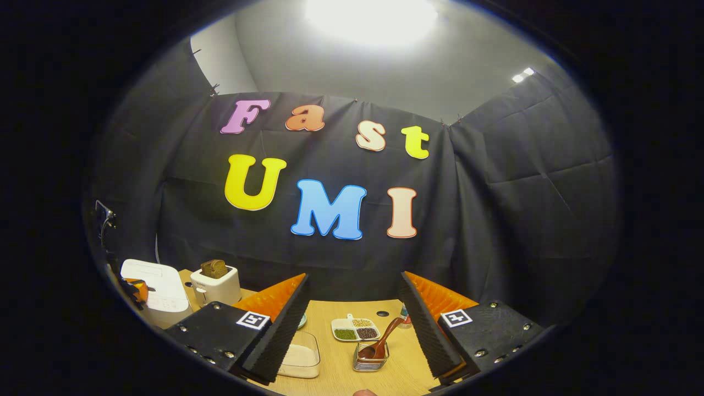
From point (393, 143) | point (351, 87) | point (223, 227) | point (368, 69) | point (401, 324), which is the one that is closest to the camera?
point (401, 324)

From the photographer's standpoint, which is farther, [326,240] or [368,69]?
[368,69]

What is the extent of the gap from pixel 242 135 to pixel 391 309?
1268 mm

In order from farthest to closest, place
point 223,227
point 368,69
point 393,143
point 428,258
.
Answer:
point 368,69 > point 393,143 > point 428,258 > point 223,227

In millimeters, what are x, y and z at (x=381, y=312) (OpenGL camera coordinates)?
(118, -527, -593)

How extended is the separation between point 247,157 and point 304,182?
357 mm

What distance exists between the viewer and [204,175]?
0.70 metres

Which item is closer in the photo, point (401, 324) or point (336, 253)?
point (401, 324)

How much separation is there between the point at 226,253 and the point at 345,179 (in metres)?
0.75

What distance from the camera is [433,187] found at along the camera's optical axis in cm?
97.3

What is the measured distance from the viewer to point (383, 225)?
0.86 m

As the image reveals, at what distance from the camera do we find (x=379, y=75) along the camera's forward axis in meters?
1.66

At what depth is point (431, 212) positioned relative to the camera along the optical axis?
922mm

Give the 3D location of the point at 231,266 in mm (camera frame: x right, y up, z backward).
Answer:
(-595, -363, -658)

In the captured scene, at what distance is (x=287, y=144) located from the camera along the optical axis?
2.778ft

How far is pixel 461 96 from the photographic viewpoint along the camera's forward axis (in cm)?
163.4

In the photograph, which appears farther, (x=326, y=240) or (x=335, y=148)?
(x=335, y=148)

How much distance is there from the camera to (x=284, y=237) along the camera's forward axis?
0.75 meters

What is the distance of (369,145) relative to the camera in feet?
3.13

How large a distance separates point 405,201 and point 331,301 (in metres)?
0.68

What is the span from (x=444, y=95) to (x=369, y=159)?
1.94m

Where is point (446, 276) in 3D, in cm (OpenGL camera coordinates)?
(48.2, -44.1, -74.5)

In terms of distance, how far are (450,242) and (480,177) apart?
1.486ft
